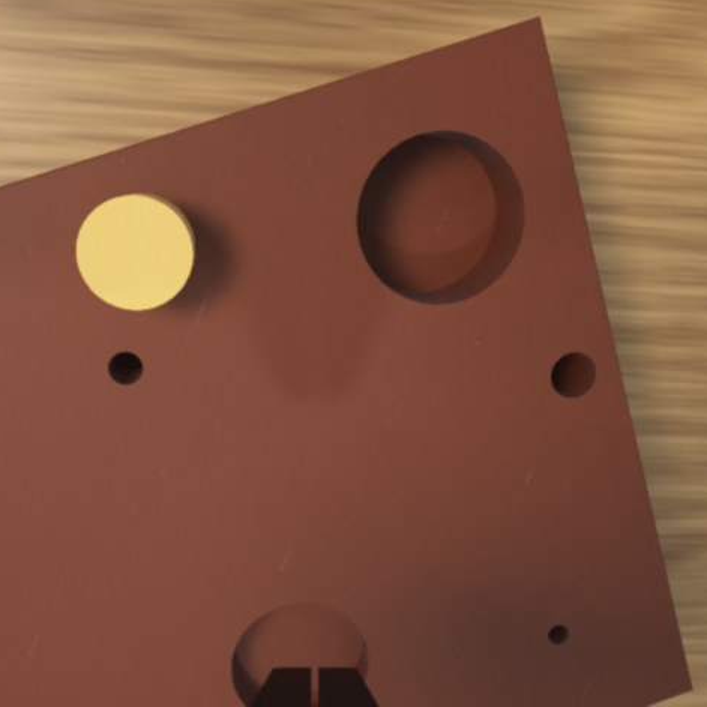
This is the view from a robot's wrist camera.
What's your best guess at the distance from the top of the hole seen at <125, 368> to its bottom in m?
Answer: 0.014
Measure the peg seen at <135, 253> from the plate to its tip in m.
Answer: 0.015
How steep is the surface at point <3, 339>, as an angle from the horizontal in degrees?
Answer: 0
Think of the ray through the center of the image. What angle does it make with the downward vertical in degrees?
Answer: 15
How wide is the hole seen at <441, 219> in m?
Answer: 0.038
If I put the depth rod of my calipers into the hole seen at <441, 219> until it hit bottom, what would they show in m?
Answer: 0.020
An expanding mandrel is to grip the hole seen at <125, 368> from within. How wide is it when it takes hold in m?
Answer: 0.008
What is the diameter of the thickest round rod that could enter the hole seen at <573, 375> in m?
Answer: 0.011
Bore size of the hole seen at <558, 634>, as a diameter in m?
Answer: 0.005
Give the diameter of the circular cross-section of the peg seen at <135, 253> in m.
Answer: 0.022
